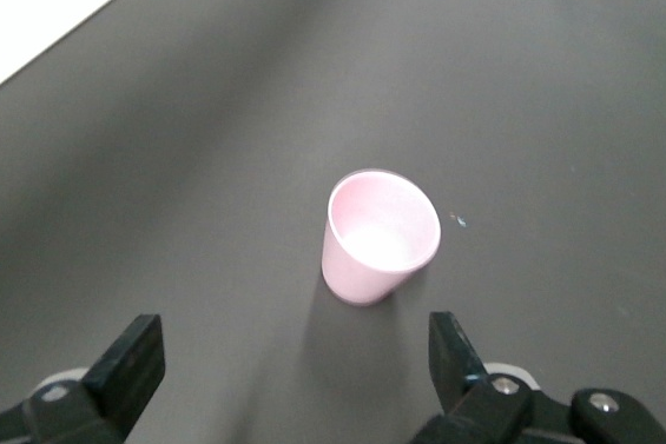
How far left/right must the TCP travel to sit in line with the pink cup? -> Right 5.2 cm
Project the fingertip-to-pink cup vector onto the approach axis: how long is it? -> 18.5 cm
